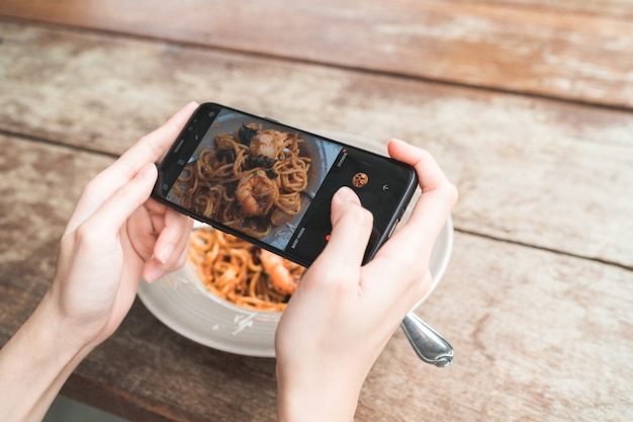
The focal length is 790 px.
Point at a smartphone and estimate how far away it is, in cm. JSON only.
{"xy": [277, 182], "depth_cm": 50.8}
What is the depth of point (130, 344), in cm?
55.8
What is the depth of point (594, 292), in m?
0.556
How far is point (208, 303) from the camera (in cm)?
53.7
